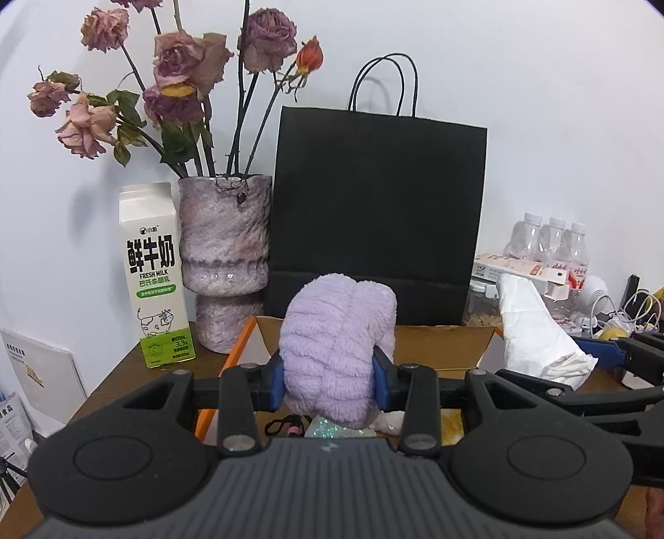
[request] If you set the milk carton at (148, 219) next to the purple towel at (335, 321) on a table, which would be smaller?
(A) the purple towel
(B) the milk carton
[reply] A
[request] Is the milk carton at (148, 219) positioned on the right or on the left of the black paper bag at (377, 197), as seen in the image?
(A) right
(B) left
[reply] B
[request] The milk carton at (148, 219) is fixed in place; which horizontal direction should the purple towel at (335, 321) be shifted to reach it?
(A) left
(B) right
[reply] A
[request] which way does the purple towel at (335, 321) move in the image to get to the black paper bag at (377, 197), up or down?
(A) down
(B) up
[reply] B
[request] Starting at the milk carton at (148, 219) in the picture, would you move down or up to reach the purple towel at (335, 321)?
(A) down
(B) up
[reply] A
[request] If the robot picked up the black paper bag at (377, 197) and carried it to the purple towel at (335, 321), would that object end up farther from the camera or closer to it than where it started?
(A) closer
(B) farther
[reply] A
